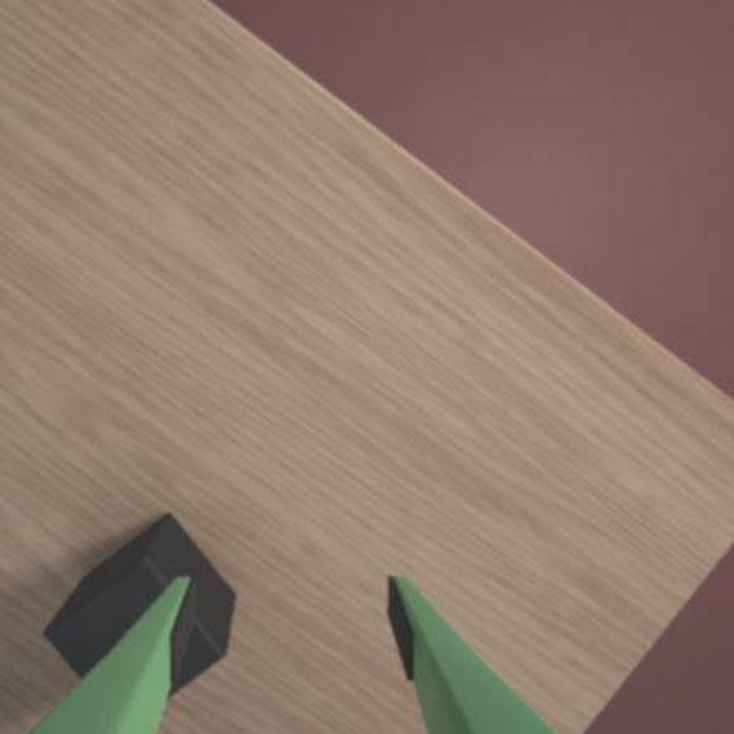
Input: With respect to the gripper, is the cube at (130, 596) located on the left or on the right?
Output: Left
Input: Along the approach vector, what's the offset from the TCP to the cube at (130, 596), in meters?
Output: Approximately 0.040 meters
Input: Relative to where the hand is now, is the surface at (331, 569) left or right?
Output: Right
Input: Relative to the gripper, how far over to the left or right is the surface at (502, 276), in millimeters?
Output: 88 millimeters right
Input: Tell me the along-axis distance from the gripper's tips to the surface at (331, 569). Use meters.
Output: Approximately 0.087 meters
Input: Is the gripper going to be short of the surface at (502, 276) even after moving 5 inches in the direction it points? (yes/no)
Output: No
